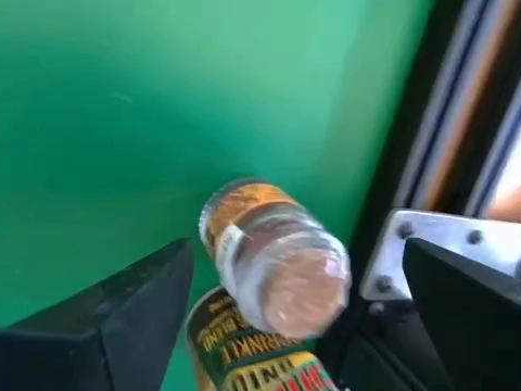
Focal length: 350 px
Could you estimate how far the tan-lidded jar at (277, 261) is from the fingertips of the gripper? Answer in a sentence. The separation between the fingertips and the tan-lidded jar at (277, 261) measures 0.9 cm.
